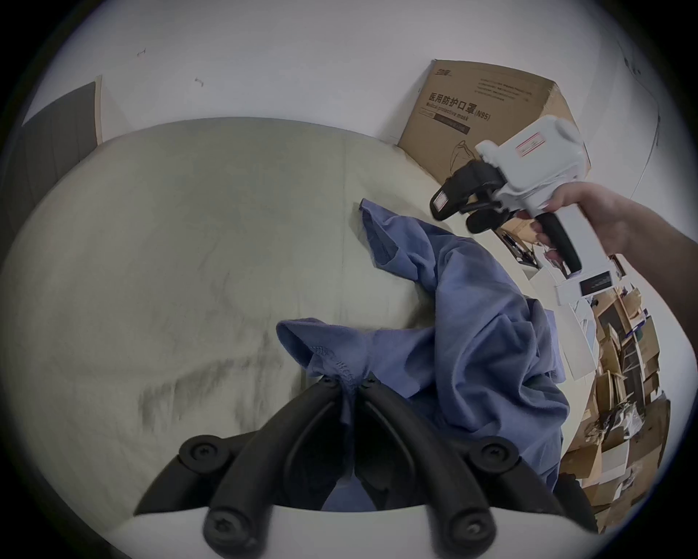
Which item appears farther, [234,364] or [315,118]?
[315,118]

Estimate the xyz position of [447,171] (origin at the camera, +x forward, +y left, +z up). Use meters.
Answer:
(0.577, -0.328, 0.364)

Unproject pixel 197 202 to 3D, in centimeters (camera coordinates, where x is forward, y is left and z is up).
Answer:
(20.7, 19.5, 10.1)

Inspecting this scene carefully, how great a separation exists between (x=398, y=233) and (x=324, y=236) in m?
0.089

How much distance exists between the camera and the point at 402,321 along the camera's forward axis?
0.618 ft

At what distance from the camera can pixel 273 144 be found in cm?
40.0

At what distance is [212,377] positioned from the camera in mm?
107

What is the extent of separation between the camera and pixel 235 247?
183mm

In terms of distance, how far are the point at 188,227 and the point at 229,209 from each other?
2.20 inches

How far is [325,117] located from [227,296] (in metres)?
0.880

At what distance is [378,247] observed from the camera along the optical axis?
24.0 centimetres

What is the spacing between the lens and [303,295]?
0.569 ft

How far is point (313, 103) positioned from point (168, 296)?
2.901 ft

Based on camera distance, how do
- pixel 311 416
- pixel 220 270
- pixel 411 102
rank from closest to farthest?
pixel 311 416, pixel 220 270, pixel 411 102

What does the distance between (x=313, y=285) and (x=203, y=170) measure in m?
0.295

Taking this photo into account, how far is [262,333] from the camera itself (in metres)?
0.141

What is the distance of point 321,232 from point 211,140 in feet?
1.447

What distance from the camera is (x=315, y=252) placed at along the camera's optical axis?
0.210 m

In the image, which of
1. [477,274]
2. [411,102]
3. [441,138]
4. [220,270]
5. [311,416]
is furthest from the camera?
[411,102]

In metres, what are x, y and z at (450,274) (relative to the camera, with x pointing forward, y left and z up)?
(0.203, -0.108, 0.006)

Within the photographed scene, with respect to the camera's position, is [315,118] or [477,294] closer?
[477,294]

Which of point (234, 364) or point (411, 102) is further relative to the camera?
point (411, 102)

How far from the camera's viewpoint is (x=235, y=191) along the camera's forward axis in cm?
24.1
